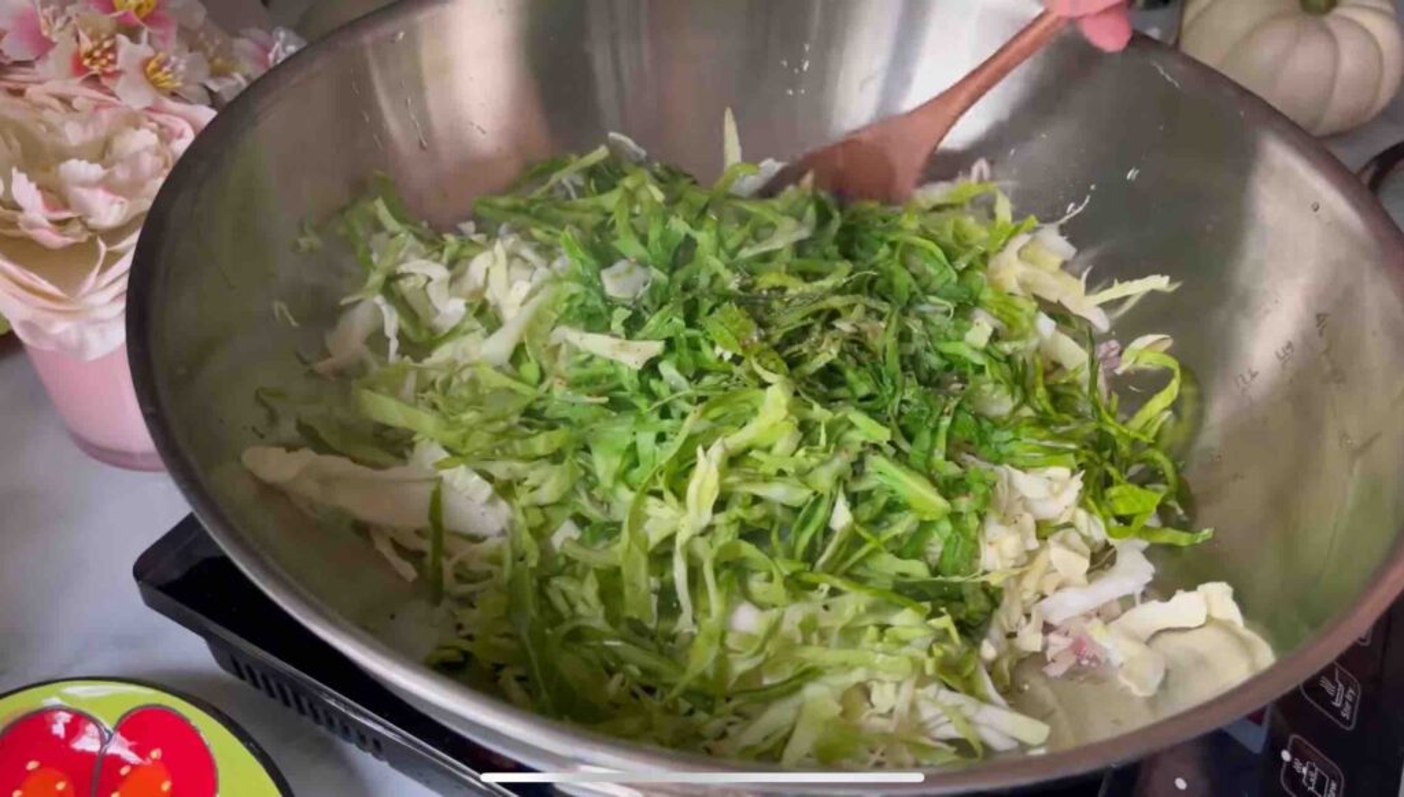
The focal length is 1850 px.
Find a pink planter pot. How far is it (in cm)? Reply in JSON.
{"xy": [99, 406], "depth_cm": 56.1}
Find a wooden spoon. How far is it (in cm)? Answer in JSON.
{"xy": [912, 132], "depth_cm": 59.6}
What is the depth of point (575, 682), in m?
0.496
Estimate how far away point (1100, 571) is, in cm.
55.3
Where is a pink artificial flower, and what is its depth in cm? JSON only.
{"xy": [244, 56], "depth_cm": 57.0}
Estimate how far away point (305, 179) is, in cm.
54.4
